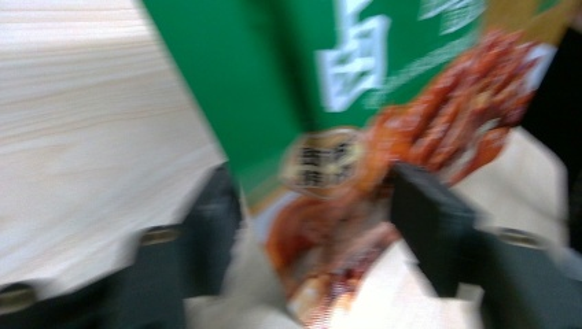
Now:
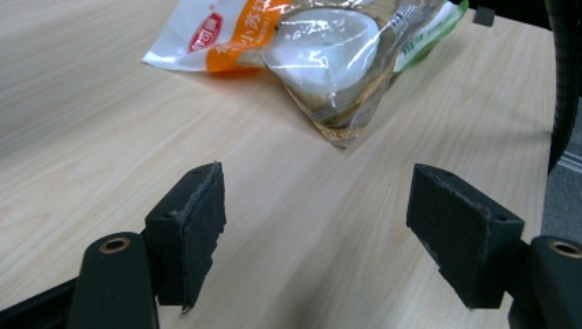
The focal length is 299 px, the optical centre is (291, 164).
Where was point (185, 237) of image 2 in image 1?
on the gripper
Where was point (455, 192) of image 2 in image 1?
on the gripper
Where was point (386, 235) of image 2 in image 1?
out of view
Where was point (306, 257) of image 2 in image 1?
out of view
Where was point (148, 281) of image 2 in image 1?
on the gripper
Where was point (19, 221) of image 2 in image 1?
out of view
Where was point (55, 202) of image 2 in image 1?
[23, 198]
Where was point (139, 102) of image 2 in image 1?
[169, 85]
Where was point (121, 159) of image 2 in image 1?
[135, 159]
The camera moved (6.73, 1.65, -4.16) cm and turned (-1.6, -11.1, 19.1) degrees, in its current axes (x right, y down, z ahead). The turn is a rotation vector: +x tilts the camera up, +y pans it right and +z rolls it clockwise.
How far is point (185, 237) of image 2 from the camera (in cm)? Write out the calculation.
Match in image 1: it moves with the camera, so can't triangulate
Depth ≈ 6.9 cm
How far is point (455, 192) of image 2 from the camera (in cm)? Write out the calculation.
Match in image 1: it moves with the camera, so can't triangulate
Depth ≈ 8.0 cm
